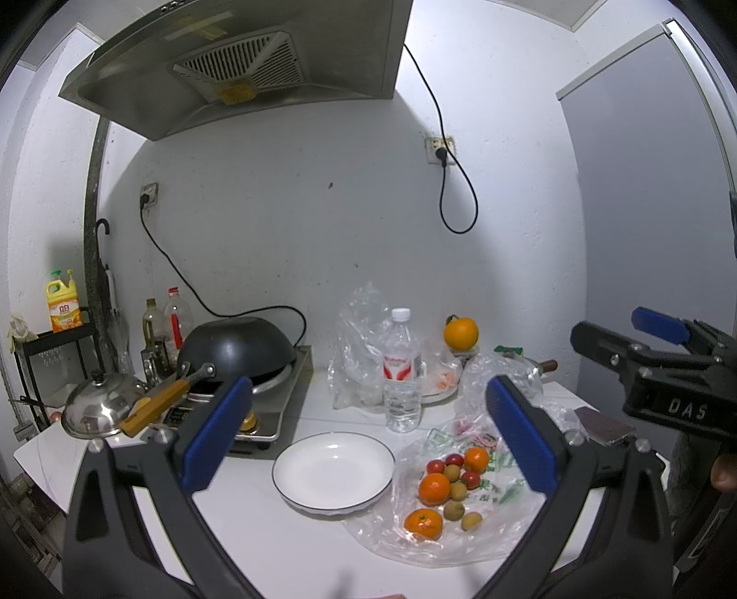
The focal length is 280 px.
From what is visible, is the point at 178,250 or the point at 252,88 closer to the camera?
the point at 252,88

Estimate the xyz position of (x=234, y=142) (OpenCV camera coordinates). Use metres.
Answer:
(-0.422, -0.496, 0.731)

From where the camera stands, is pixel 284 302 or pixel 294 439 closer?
pixel 294 439

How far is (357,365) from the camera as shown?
54.3 cm

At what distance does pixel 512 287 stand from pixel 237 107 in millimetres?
1062

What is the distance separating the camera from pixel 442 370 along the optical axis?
0.571 metres

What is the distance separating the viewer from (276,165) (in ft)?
2.444

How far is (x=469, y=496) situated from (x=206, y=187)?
1006mm

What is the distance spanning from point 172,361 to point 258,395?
17.59 inches

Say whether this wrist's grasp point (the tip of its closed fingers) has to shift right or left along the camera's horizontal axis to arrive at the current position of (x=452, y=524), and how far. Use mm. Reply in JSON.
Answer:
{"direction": "right", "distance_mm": 103}

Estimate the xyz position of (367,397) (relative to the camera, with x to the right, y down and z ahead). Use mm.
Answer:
(1, 210, 570)

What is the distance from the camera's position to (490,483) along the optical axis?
305 millimetres

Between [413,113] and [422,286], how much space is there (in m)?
0.544

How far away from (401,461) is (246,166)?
0.854m

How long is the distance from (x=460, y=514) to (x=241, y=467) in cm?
33.8

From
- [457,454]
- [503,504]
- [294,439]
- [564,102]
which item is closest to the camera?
[503,504]

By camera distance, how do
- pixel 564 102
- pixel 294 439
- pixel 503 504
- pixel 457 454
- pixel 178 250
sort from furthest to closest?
pixel 178 250, pixel 564 102, pixel 294 439, pixel 457 454, pixel 503 504

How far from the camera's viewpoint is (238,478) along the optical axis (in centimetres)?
34.1

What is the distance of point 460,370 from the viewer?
57.4cm

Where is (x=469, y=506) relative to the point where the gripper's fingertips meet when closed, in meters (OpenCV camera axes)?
(0.132, 0.234, 0.142)

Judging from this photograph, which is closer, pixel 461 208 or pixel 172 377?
pixel 172 377

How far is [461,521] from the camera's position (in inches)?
9.41

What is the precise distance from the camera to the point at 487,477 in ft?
1.050

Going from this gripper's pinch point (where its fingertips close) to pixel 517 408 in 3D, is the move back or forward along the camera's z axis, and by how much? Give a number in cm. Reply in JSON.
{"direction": "back", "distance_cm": 4.6}

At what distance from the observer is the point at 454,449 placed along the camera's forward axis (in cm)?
38.9

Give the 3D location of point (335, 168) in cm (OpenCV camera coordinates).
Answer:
(-9.1, -37.3, 75.0)

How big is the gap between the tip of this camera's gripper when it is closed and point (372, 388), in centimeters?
45.0
